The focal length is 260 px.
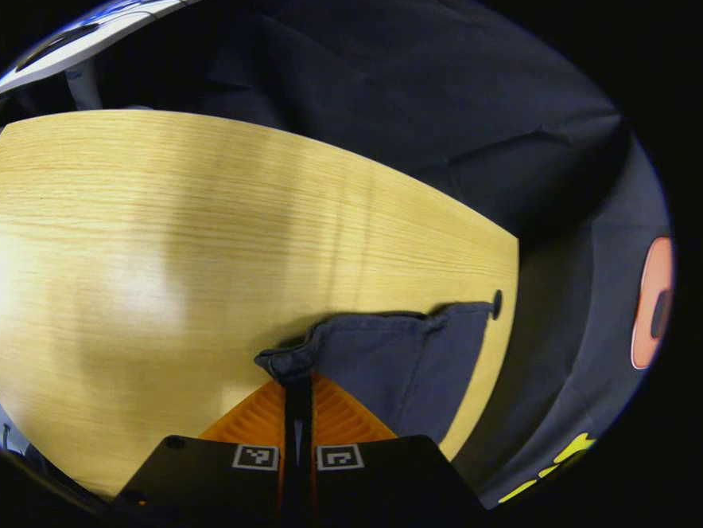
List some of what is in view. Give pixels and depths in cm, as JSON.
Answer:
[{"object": "wooden table", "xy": [132, 247], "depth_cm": 10.4}]

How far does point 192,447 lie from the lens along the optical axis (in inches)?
1.94

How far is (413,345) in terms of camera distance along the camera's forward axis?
0.237 m

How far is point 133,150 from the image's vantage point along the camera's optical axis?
0.318ft

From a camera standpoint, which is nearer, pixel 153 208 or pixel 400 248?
pixel 153 208

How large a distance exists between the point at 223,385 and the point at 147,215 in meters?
0.134

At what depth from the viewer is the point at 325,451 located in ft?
0.200

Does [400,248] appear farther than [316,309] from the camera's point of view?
Yes

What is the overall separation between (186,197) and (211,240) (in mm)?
35

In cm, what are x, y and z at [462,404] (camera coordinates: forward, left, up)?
(36.9, -21.9, -28.2)

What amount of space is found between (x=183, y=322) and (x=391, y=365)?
182mm

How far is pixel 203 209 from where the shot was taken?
0.425ft

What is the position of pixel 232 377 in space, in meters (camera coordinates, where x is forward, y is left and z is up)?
(0.141, 0.077, -0.087)

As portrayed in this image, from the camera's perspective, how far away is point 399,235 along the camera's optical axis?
229 millimetres

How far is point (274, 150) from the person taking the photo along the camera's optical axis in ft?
0.511

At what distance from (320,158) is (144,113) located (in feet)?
0.449

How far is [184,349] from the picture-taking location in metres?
0.122

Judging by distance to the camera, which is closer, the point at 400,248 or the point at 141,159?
the point at 141,159
